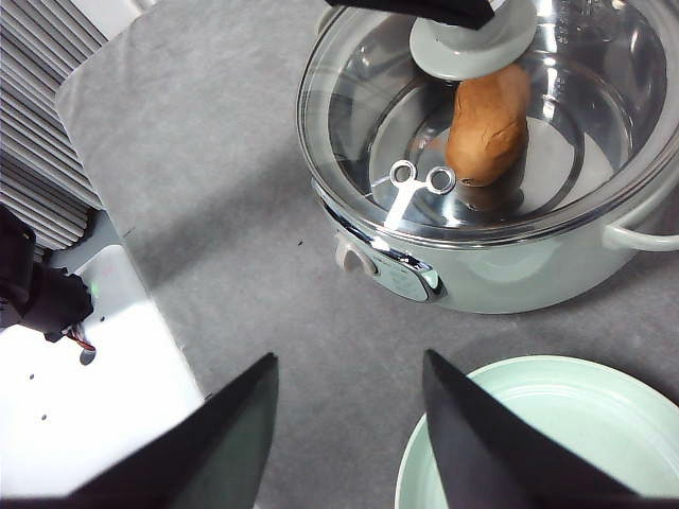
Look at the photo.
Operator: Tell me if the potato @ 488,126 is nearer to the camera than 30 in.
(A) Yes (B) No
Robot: A
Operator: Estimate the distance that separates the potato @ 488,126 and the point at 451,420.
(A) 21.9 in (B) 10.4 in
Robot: B
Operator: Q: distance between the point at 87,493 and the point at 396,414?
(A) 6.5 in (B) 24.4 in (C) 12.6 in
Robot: C
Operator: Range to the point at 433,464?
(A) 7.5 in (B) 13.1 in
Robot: B
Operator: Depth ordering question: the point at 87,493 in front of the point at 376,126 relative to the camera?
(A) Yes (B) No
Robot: A
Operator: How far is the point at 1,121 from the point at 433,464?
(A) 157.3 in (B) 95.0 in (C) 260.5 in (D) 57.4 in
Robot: D
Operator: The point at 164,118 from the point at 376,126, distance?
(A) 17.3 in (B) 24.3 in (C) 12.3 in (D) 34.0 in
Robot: C
